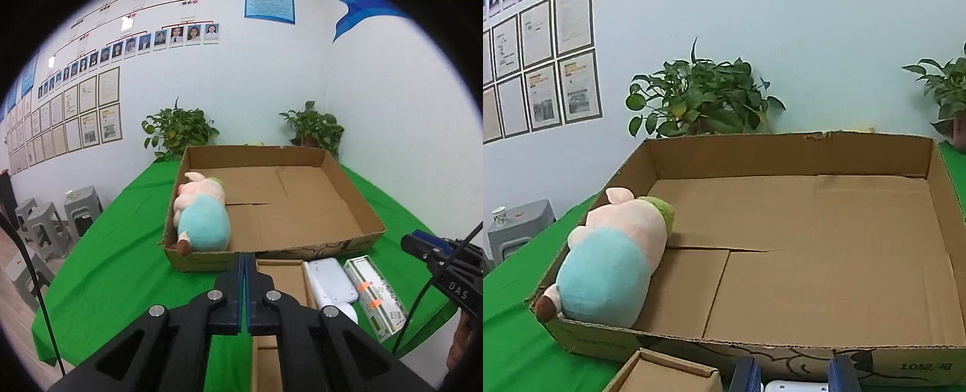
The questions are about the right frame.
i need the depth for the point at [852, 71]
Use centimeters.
Maybe 131.9 centimeters.

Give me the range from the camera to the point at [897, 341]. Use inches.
Roughly 14.1 inches.

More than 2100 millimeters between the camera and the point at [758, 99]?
No.

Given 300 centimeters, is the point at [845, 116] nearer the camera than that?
Yes.

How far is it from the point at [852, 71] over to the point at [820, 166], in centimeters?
They're about 85.8 centimeters apart.

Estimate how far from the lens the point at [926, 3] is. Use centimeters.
About 112.2 centimeters.

